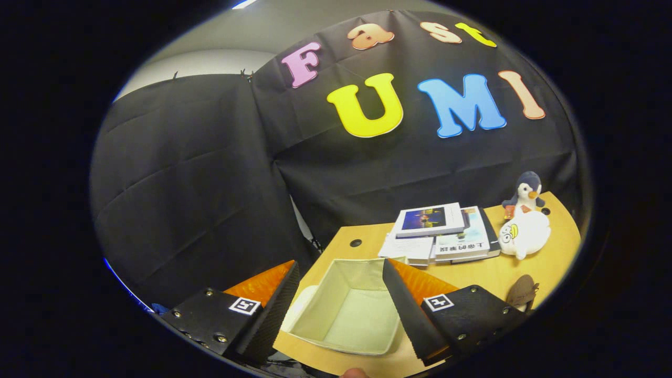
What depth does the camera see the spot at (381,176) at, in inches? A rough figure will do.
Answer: Approximately 31 in.
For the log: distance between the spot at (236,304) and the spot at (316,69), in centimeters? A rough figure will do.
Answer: Approximately 105 cm.
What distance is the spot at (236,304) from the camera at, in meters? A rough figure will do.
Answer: That's 0.06 m.
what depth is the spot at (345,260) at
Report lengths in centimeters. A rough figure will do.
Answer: The spot at (345,260) sits about 38 cm away.
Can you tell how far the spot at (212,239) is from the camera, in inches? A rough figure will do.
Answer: The depth is 25 in.
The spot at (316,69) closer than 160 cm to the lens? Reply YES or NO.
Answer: YES
